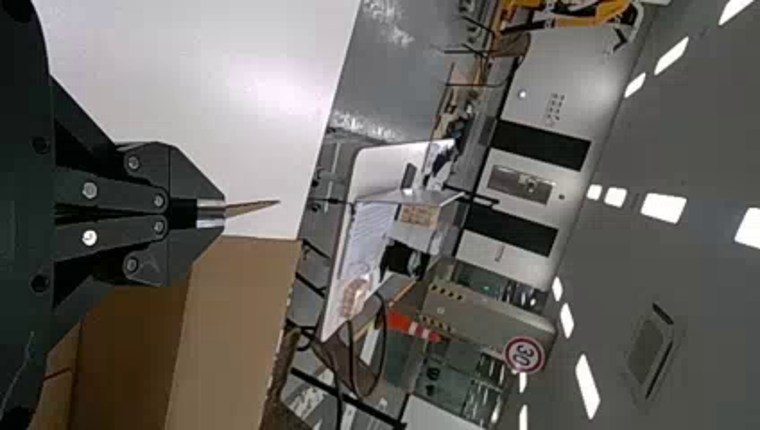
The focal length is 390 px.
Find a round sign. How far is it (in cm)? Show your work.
Pixel: (526, 357)
Opposite edges: (506, 355), (544, 355)
Apparent span = 544 - 506 = 38 px
True span ≈ 42.7 cm
Distance from the camera = focal length · true span / apparent span = 390 · 42.7 / 38 = 438.2 cm
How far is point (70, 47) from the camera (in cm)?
26.3
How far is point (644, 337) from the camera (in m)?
3.769
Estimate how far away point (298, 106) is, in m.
0.505
